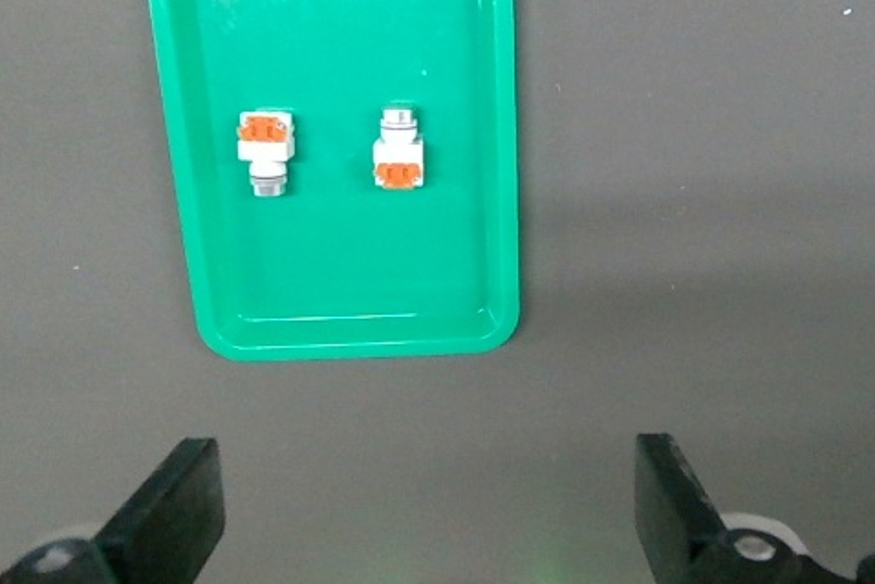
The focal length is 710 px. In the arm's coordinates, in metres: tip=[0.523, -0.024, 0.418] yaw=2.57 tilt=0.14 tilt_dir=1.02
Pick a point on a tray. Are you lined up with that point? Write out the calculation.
Tray: pixel (341, 262)
Spot straight below the gripper: (461, 171)
Gap right in the image ≈ -0.102 m
Gap up in the image ≈ -0.075 m
Image right, in the arm's axes = (cos(yaw), sin(yaw)) = (cos(2.57), sin(2.57)) = (-0.841, 0.541)
Image up, in the arm's axes = (-sin(yaw), cos(yaw)) = (-0.541, -0.841)
Move = gap right · image right + gap up · image up = -0.102 · (-0.841, 0.541) + (-0.075) · (-0.541, -0.841) = (0.126, 0.008) m
New position = tip + move = (0.523, -0.024) + (0.126, 0.008) = (0.649, -0.016) m
Distance to move = √(0.126² + 0.008²) = 0.126 m
Lined up (within 0.02 m)? 0.126 ≥ 0.02, so no
